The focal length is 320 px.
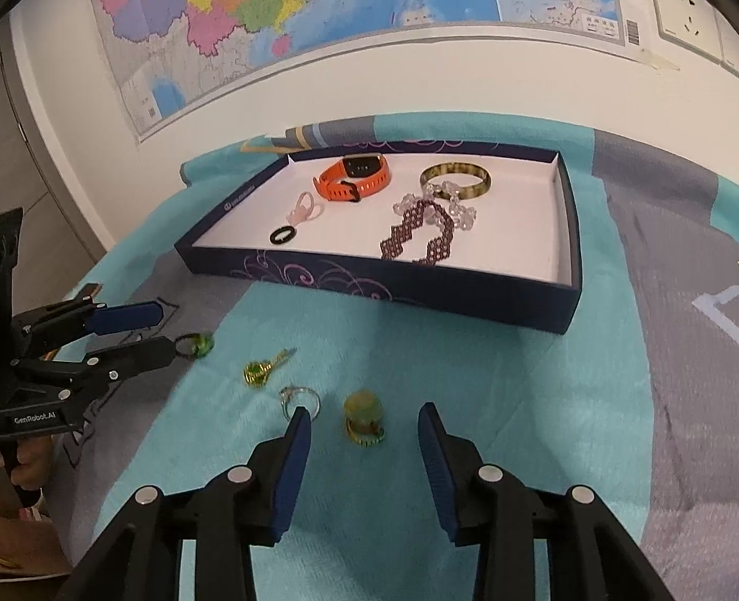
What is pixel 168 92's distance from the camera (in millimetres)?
432

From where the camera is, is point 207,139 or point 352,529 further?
point 207,139

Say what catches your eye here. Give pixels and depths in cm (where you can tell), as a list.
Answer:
- green-stone ring [194, 345]
- pink ring [304, 212]
- yellow-stone ring [363, 416]
- purple beaded bracelet [415, 231]
- wall [343, 87]: 34.6 cm
- yellow bangle [458, 181]

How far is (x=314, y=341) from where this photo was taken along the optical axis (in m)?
0.169

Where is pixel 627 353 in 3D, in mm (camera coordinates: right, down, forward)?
(129, 22, 119)

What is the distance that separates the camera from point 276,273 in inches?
8.04

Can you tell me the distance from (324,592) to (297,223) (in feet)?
0.846

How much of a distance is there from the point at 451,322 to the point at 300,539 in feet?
0.401

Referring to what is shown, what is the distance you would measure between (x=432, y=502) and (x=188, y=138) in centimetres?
68.9

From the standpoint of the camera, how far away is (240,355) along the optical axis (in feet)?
0.572

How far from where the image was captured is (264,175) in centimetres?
32.6

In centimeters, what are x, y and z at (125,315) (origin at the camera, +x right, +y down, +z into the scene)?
(-16.7, 0.5, 17.3)

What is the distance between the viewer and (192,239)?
25.7cm

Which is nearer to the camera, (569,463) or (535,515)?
(535,515)

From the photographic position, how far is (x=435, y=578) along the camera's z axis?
3.03 inches

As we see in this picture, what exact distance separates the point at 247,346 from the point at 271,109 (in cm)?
39.8

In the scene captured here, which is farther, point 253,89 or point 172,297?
point 253,89

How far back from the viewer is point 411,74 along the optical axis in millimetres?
303
